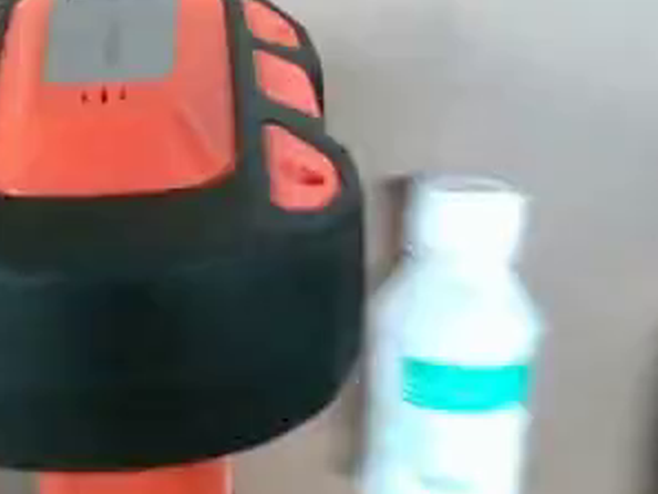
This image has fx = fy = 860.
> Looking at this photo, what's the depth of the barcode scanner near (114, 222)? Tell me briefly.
Somewhere near 8.2 centimetres.
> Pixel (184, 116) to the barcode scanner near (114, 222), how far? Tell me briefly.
roughly 2.0 centimetres
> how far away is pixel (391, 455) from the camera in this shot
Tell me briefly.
About 25.0 centimetres.
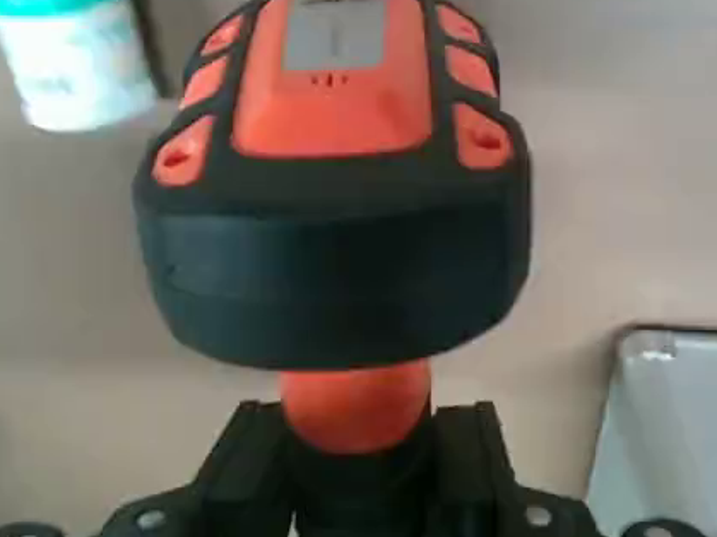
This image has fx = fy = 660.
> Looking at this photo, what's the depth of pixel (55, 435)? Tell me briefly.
Somewhere near 40.9 centimetres.
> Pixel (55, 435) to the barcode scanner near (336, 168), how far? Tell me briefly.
roughly 38.3 centimetres
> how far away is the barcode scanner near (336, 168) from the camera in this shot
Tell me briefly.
About 8.7 centimetres.
